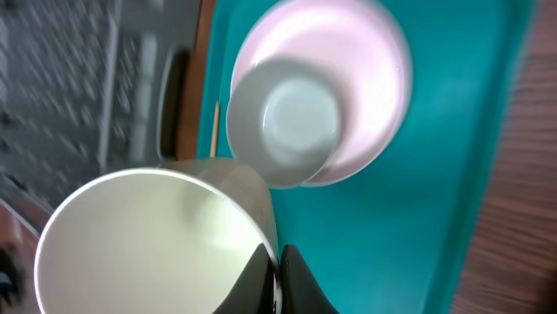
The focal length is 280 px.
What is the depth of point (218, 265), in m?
0.135
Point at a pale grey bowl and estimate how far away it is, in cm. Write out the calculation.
Pixel: (300, 122)
Opposite edges: (239, 83), (328, 156)
Span in pixels = √((328 − 239)² + (156 − 83)²) = 115 px
Physical span ≈ 11.5 cm
Depth = focal length × physical span / span in pixels = 280 × 11.5 / 115 = 28.0 cm
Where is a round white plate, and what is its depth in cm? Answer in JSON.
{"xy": [374, 71], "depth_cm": 25.7}
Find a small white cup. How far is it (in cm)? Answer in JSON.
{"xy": [148, 253], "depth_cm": 11.7}
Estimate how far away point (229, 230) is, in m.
0.139
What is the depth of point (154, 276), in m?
0.117
